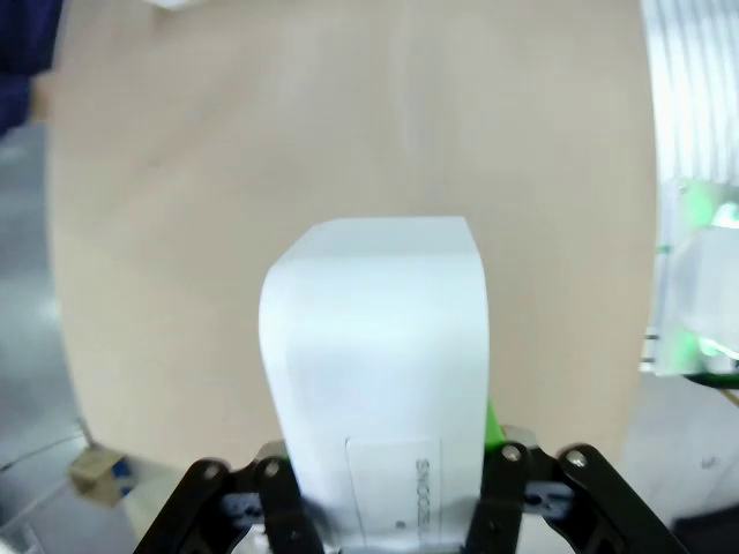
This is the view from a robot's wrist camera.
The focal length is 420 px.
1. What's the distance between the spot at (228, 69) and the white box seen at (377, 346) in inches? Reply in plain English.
The estimated distance from the white box seen at (377, 346) to the spot at (228, 69) is 12.7 inches.
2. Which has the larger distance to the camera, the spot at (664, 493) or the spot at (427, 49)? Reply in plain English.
Checking the spot at (664, 493) against the spot at (427, 49), the farther from the camera turns out to be the spot at (664, 493).
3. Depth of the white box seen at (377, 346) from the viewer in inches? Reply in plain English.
The depth of the white box seen at (377, 346) is 3.2 inches.
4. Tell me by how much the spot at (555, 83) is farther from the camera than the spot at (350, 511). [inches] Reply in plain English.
Subtracting the depth of the spot at (350, 511) from that of the spot at (555, 83) gives 7.0 inches.
